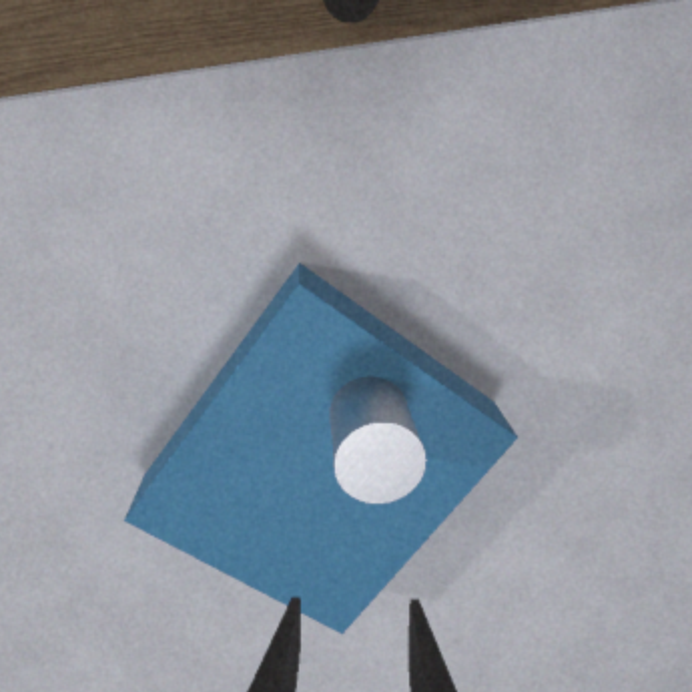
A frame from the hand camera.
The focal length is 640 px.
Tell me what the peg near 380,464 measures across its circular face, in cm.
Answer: 4.3
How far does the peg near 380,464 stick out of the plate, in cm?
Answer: 5.6
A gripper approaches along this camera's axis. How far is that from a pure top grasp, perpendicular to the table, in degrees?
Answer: 20
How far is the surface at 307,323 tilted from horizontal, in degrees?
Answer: 0
